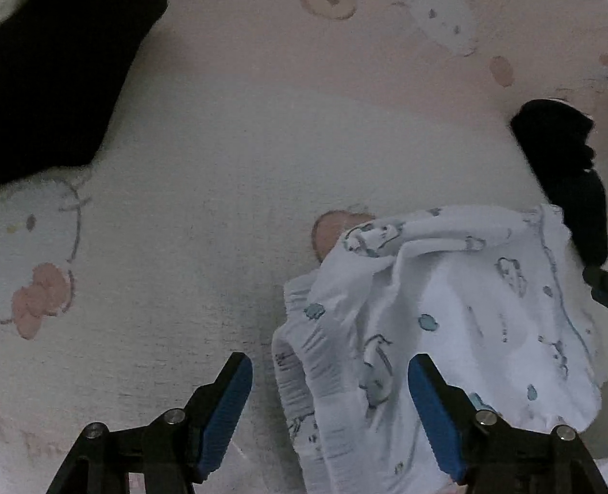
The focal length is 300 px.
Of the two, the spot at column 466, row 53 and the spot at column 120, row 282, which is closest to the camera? the spot at column 120, row 282
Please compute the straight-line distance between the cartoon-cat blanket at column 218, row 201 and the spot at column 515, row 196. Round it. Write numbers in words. twenty-eight centimetres
